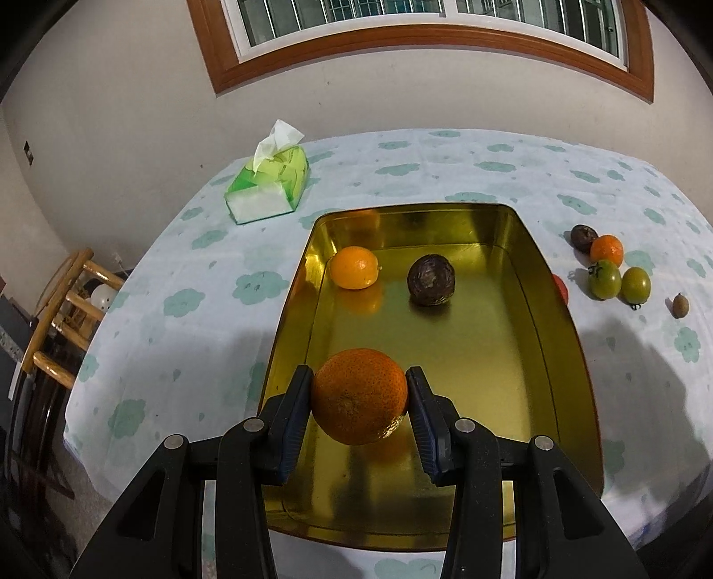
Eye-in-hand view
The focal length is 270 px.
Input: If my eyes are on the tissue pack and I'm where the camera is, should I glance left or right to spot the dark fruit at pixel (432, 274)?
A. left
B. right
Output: B.
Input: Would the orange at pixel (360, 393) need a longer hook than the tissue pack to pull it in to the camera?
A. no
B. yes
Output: A.
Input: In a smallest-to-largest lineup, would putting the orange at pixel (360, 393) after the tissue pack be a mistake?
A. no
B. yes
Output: B.
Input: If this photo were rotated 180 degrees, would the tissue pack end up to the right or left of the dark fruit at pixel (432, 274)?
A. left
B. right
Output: B.
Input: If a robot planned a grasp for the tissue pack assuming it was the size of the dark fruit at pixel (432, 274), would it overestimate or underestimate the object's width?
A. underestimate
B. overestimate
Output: A.
